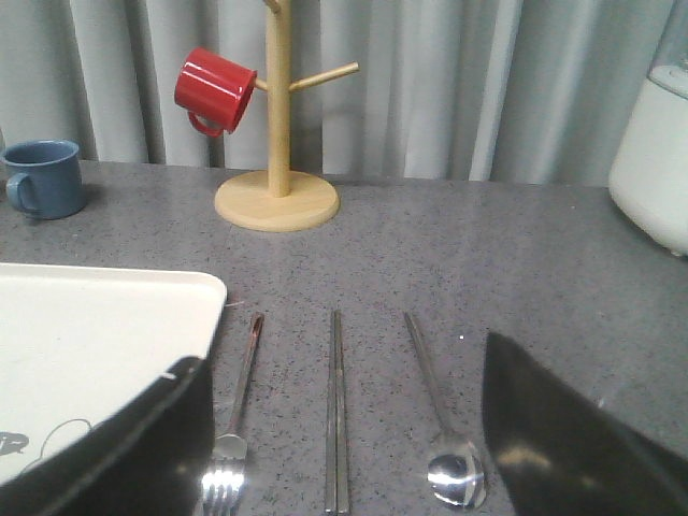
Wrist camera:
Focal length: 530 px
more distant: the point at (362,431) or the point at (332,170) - The point at (332,170).
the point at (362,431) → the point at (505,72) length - 49.7 centimeters.
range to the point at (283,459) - 33.7 centimeters.
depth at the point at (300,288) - 49.0 centimeters.
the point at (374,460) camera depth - 34.0 centimeters.
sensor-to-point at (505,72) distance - 66.5 centimeters.
